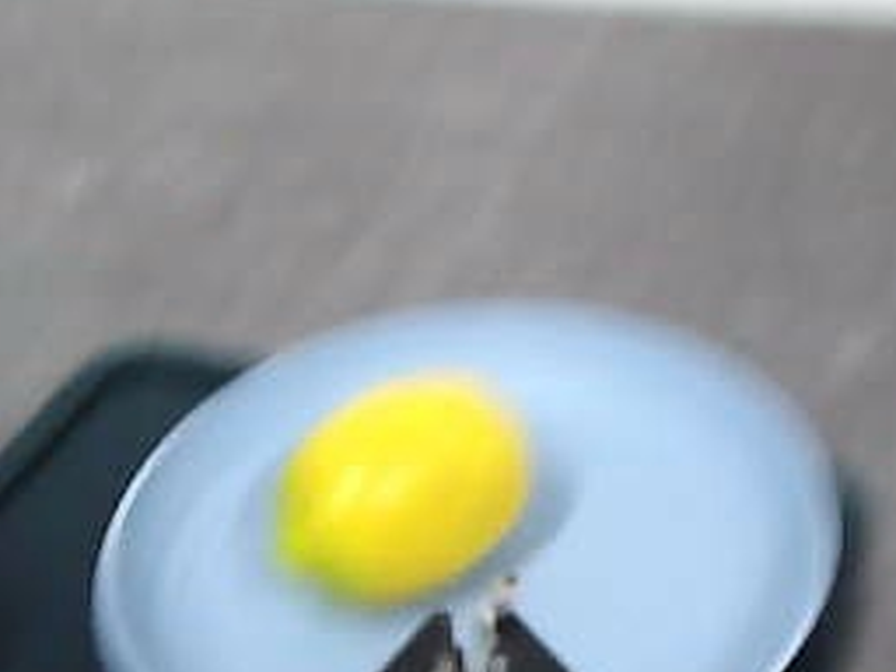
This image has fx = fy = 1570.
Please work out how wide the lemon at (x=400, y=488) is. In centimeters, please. 7.1 centimeters
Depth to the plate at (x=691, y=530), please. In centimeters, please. 45.1 centimeters
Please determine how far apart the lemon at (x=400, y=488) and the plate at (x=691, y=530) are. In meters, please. 0.092 meters
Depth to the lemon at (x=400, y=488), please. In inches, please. 16.2 inches
